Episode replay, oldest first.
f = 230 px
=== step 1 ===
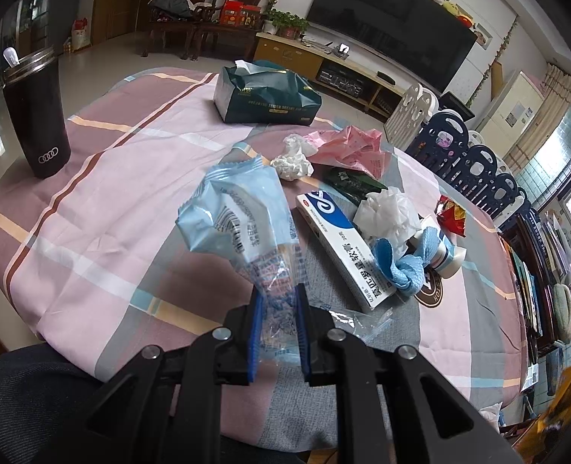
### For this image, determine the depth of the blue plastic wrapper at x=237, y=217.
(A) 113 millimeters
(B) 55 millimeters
A

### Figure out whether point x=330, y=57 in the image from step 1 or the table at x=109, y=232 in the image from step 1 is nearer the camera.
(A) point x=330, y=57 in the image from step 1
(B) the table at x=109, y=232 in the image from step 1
B

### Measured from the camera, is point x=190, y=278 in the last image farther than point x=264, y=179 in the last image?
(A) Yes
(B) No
A

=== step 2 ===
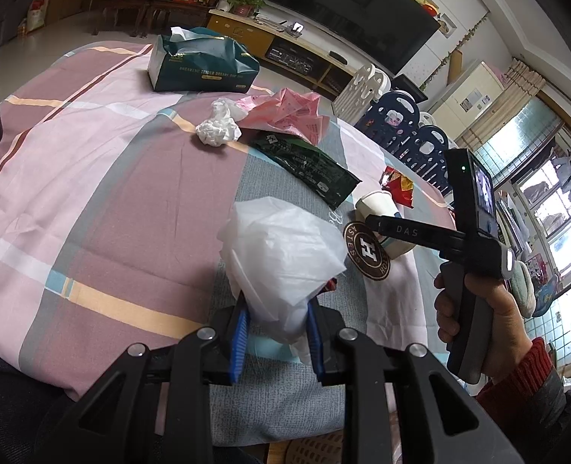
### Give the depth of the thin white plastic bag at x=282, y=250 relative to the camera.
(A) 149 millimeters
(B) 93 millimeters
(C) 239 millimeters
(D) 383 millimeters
B

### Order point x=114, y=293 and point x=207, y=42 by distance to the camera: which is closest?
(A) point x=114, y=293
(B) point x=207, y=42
A

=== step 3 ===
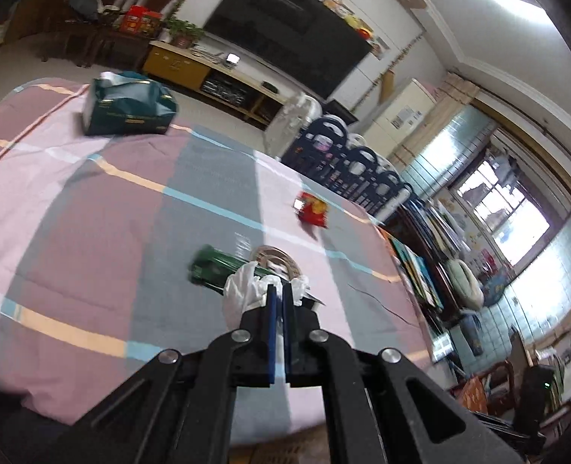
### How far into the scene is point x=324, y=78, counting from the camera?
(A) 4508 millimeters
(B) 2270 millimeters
B

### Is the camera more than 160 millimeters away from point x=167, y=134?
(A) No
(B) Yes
B

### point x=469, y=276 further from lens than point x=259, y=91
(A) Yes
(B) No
B

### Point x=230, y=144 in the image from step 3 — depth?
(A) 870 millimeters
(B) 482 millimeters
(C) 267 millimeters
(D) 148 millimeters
B

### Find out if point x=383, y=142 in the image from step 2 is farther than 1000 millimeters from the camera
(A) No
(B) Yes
B

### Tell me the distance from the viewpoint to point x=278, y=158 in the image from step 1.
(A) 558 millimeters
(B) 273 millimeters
B

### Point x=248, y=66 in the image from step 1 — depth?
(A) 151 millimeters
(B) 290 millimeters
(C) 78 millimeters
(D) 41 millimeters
B

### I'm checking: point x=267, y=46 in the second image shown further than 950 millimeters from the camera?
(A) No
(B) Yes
B

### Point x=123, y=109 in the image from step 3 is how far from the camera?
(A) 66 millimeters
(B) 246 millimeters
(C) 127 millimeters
B

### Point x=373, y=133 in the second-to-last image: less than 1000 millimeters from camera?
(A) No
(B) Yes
A

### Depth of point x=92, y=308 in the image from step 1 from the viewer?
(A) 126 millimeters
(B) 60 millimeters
A

